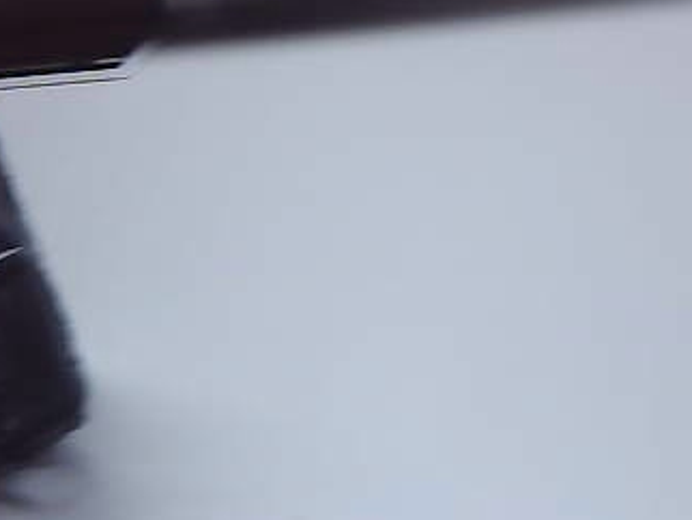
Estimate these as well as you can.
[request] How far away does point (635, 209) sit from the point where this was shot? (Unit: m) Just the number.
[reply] 0.393
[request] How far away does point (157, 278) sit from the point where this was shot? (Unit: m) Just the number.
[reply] 0.412
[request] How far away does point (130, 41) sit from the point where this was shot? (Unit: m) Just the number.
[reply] 0.681
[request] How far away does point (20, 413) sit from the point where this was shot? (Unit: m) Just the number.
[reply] 0.311
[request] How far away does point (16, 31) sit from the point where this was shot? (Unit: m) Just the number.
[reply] 0.741
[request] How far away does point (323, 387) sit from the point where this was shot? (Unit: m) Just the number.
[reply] 0.330
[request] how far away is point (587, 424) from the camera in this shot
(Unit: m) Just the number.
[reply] 0.292
